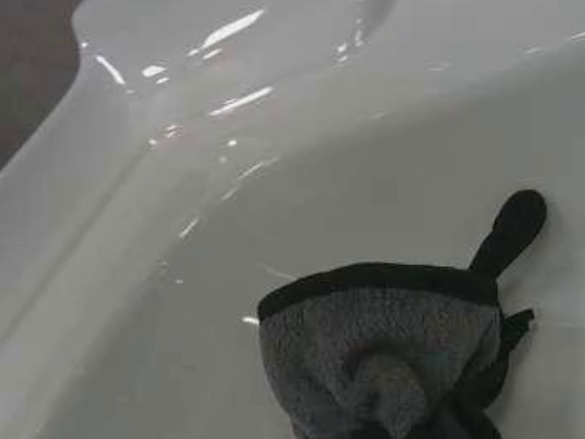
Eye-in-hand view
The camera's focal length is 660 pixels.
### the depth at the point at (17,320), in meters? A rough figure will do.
0.31m

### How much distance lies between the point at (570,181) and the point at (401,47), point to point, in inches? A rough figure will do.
4in

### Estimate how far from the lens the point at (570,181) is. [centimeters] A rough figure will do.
22cm

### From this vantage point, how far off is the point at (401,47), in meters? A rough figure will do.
0.27m

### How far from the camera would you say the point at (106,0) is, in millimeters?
377mm

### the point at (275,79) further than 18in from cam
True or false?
False

